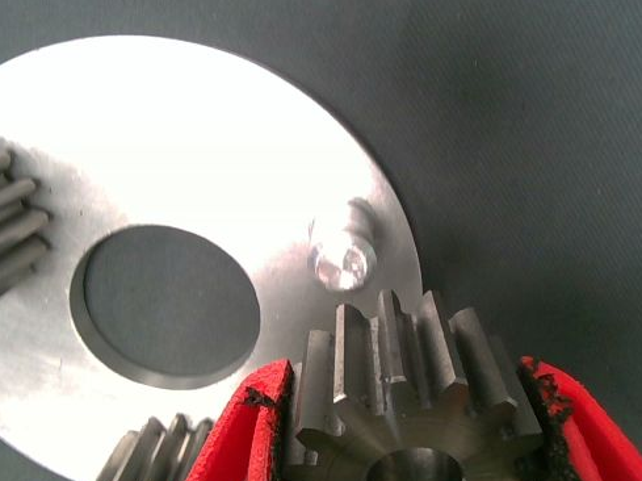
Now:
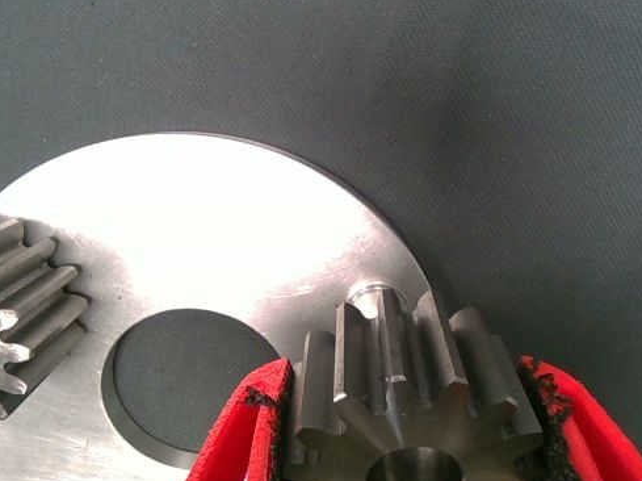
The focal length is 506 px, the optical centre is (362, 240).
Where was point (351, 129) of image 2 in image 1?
[312, 32]
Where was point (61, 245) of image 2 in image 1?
[17, 158]
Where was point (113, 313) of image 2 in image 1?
[76, 229]
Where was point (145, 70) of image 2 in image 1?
out of view
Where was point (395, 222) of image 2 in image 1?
[363, 134]
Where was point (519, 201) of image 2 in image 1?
[493, 110]
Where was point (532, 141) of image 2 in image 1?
[506, 43]
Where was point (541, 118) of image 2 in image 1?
[515, 18]
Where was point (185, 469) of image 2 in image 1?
[160, 390]
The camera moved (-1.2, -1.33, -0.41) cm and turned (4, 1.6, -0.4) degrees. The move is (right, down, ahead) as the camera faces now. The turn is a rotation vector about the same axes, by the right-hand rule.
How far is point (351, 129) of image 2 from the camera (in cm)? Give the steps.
Match in image 1: (312, 32)
Lens distortion: small
Corrected for the turn = (312, 32) rotated by (-4, -1.6, 0.4) degrees = (300, 71)
Shift in y = 71 - 129 = -58 px
Pixels from centre = 71 - 240 = -169 px
Depth = (focal length · move down - pixels from centre · move ahead) / shift = (506 · (-1.33) - (-169) · (-0.41)) / (-58) = (-672.98 - 69.29) / (-58) = -742.27 / (-58) = 12.8 cm
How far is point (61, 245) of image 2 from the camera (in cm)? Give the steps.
Match in image 1: (17, 158)
Lens distortion: small
Corrected for the turn = (17, 158) rotated by (-4, -1.6, 0.4) degrees = (0, 190)
Shift in x = 0 - 61 = -61 px
Pixels from centre = 0 - 362 = -362 px
Depth = (focal length · move right - pixels from centre · move ahead) / shift = (506 · (-1.2) - (-362) · (-0.41)) / (-61) = (-607.2 - 148.42) / (-61) = -755.62 / (-61) = 12.4 cm
